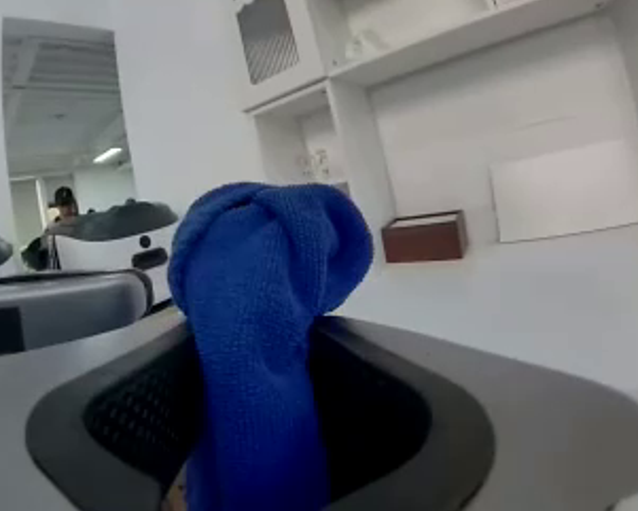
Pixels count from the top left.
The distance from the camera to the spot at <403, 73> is 801 mm.
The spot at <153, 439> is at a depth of 81 mm.
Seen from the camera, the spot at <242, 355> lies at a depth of 93 mm.
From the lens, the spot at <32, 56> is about 1544 mm away.
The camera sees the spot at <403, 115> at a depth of 870 mm.
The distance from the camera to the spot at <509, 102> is 722 mm.
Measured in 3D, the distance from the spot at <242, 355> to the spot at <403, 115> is 928 mm.
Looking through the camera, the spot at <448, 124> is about 819 mm away.
